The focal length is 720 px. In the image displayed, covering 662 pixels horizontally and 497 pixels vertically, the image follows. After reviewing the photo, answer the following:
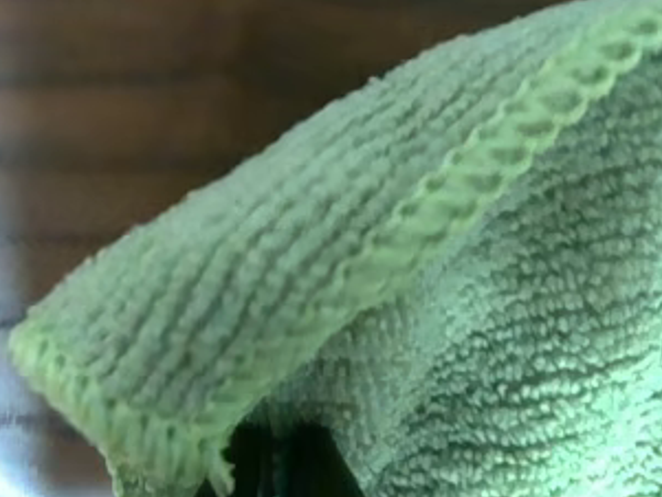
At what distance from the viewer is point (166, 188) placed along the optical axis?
0.085m

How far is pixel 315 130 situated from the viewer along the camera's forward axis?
83 millimetres

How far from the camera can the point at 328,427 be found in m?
0.090

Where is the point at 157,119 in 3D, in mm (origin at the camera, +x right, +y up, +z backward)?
(-21, 15, -82)

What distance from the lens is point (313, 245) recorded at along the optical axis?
0.079 metres

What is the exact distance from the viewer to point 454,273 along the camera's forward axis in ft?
0.299

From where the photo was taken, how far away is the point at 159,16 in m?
0.079

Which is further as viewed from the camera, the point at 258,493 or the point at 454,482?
the point at 454,482

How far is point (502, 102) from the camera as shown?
0.078 m

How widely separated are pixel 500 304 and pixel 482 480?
2.5 centimetres

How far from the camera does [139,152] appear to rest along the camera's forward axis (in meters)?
0.083

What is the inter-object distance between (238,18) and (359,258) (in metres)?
0.030

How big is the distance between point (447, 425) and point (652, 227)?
0.037 meters

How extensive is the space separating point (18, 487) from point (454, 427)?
59 millimetres

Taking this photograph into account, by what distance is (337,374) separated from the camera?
0.291ft

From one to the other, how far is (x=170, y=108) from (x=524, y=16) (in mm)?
43

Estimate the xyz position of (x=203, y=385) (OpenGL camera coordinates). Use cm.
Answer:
(-1.4, -1.5, -7.8)

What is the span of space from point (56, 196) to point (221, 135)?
2.1cm

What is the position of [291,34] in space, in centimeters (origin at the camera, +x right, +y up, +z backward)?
(-0.5, 2.5, -8.1)

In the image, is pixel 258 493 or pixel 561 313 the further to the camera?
pixel 561 313
